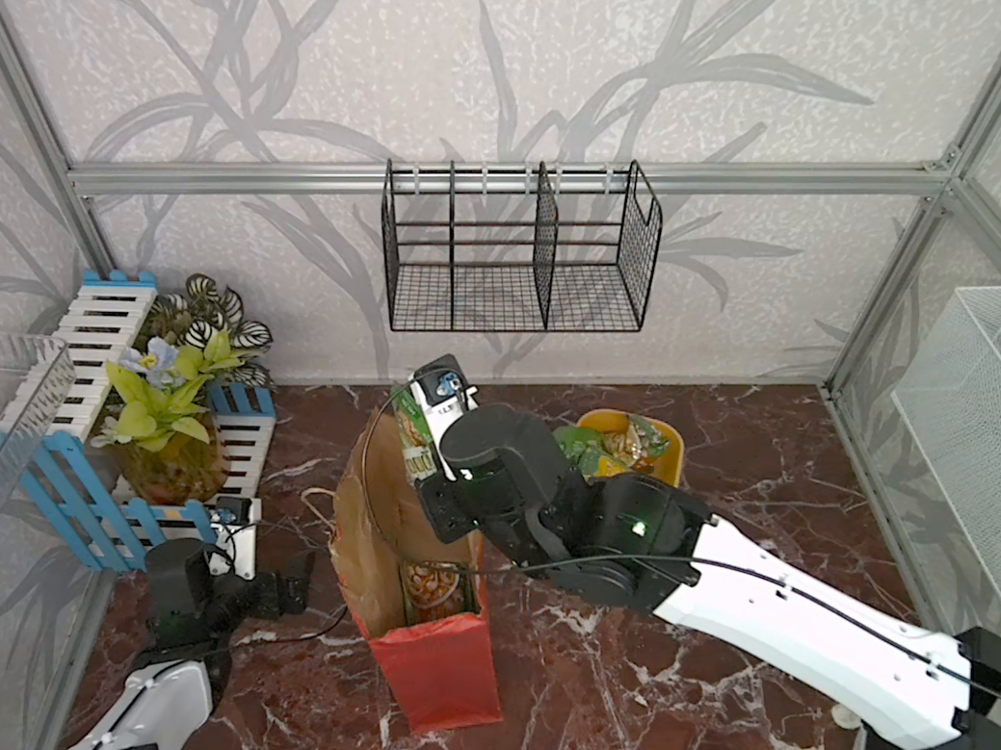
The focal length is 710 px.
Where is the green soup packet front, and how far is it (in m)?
(434, 589), 0.959 m
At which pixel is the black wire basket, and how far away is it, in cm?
(465, 248), 108.3 cm
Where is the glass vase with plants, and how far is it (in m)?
(196, 332), 0.899 m
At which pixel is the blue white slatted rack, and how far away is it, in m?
(45, 441), 0.793 m
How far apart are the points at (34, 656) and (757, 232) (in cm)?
117.0
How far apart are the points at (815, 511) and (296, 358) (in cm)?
87.8
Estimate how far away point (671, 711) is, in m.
0.88
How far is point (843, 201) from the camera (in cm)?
102.4
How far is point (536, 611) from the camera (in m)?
0.96
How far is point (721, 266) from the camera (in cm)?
110.5
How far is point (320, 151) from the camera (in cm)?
95.7
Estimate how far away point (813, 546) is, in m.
1.03
